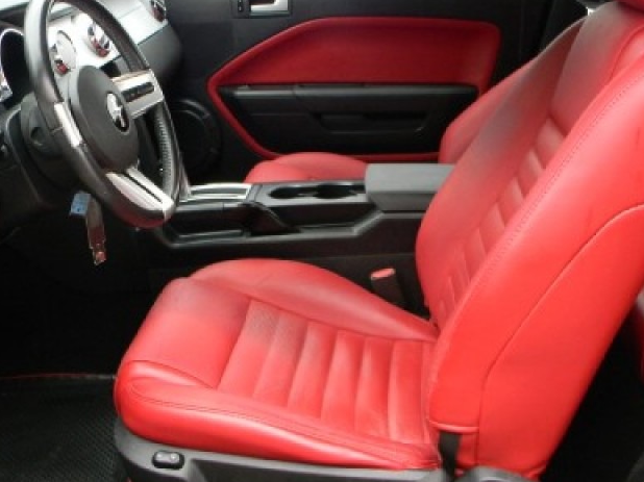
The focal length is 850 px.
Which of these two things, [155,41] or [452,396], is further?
[155,41]

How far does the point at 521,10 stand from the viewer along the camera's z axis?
2.66 metres

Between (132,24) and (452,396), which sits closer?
(452,396)

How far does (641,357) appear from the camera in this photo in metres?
1.45

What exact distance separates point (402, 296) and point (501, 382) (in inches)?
32.5

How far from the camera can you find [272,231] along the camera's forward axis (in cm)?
206

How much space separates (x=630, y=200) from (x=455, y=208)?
1.92 feet

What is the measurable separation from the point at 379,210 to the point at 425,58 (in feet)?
3.01

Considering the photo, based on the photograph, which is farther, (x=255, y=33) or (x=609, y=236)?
(x=255, y=33)

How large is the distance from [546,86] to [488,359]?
0.60m

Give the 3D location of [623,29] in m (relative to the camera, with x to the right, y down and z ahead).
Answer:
(0.43, -0.30, 1.22)

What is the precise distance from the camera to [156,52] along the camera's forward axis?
2459mm

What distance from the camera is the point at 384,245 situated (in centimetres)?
200

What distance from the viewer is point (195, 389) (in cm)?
134

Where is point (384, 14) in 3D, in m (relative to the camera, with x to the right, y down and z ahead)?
(0.20, -0.72, 2.67)

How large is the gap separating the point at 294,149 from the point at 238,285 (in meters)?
1.18

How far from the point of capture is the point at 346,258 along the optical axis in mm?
2023

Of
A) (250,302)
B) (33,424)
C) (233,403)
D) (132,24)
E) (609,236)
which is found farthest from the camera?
(132,24)

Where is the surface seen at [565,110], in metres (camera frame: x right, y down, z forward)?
(0.39, -0.21, 1.38)

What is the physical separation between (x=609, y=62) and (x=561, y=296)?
0.37 metres

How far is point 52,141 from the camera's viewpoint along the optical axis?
149 centimetres

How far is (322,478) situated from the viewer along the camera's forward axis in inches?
49.1

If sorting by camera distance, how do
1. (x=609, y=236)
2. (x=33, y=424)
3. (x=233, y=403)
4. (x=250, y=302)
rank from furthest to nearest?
(x=33, y=424) > (x=250, y=302) > (x=233, y=403) > (x=609, y=236)
